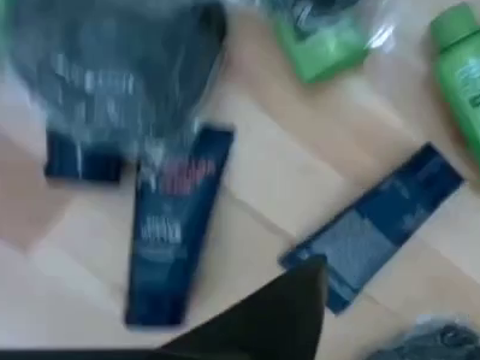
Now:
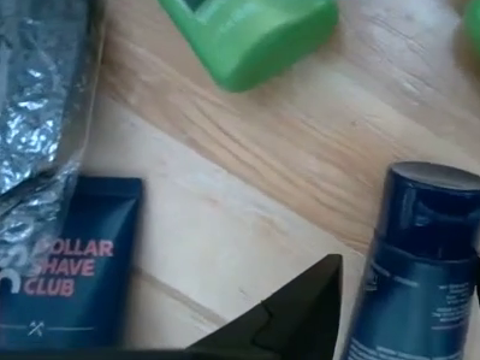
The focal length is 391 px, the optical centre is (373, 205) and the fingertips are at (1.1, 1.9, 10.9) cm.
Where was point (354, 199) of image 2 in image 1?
[364, 159]
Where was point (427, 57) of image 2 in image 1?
[409, 84]
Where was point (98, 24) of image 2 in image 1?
[224, 40]
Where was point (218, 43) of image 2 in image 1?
[308, 61]
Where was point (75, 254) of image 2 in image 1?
[192, 169]
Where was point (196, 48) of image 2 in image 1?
[295, 61]
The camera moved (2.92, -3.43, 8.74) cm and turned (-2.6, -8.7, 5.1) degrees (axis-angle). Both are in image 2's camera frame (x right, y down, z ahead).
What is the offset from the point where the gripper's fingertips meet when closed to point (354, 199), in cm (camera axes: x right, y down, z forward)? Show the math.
Same point in image 1: (364, 159)
Lens distortion: small
With the camera's turn undone = (364, 159) rotated by (2.6, 8.7, -5.1) degrees = (419, 139)
Shift in x = 419 − 354 = 65 px
Pixels from centre = 419 − 373 = 46 px
Depth = (focal length × move right − pixels from centre × move ahead) ÷ shift = (391 × 2.92 − 46 × 8.74) ÷ 65 = (1141.72 − 402.04) ÷ 65 = 739.68 ÷ 65 = 11.4 cm
Right of the camera = (x − centre x) × depth ÷ focal length = (354 − 373) × 11.4 ÷ 391 = -0.6 cm
Down from the camera = (y − centre y) × depth ÷ focal length = (199 − 205) × 11.4 ÷ 391 = -0.2 cm
Offset = (right, down, depth) − fingertips = (-0.6, -0.2, 11.4) − (1.1, 1.9, 10.9) = (-1.7, -2.1, 0.5) cm
Between the fingers? maybe
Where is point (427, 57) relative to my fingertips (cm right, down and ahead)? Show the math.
Same point in image 1: (409, 84)
Lens distortion: small
With the camera's turn undone = (409, 84) rotated by (2.6, 8.7, -5.1) degrees = (459, 56)
Shift in x = 459 − 427 = 32 px
Pixels from centre = 459 − 373 = 86 px
Depth = (focal length × move right − pixels from centre × move ahead) ÷ shift = (391 × 2.92 − 86 × 8.74) ÷ 32 = (1141.72 − 751.64) ÷ 32 = 390.08 ÷ 32 = 12.2 cm
Right of the camera = (x − centre x) × depth ÷ focal length = (427 − 373) × 12.2 ÷ 391 = 1.7 cm
Down from the camera = (y − centre y) × depth ÷ focal length = (57 − 205) × 12.2 ÷ 391 = -4.6 cm
Offset = (right, down, depth) − fingertips = (1.7, -4.6, 12.2) − (1.1, 1.9, 10.9) = (0.6, -6.5, 1.3) cm
Between the fingers? no
